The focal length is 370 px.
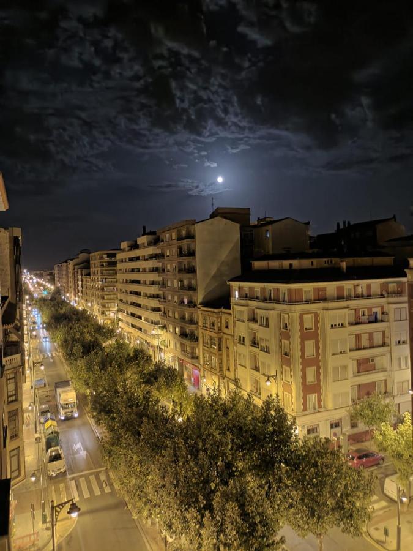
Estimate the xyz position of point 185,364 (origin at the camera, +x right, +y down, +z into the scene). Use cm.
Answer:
(-327, 1400, 5747)

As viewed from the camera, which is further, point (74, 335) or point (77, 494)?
point (74, 335)

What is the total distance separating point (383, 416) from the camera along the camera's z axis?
32031 mm

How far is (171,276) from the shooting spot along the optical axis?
60.4m

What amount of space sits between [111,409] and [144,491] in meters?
13.4

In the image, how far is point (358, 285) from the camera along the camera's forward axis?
36875mm

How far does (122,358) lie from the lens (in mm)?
46062

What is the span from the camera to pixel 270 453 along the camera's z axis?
21.0 m

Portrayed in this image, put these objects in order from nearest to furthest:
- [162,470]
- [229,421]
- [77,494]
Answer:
[162,470], [229,421], [77,494]

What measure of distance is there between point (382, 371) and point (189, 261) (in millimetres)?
29050

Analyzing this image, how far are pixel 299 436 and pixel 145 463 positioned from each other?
18.4 meters

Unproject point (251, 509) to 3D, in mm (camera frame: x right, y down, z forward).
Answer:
(1926, 10092, 15758)

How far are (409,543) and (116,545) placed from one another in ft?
57.9

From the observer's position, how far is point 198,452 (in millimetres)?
19453

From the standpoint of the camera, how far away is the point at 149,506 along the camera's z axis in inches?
733

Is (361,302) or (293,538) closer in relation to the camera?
(293,538)

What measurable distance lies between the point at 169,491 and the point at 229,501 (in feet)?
10.2

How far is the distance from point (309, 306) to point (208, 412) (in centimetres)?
1538

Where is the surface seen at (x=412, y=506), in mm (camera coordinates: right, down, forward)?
(14133, 15789, 25047)

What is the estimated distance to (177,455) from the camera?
1934 centimetres

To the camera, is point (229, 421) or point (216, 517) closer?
point (216, 517)

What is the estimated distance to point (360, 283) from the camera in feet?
121

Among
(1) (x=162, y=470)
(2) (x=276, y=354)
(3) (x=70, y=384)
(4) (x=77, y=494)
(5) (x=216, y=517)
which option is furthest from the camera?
(3) (x=70, y=384)
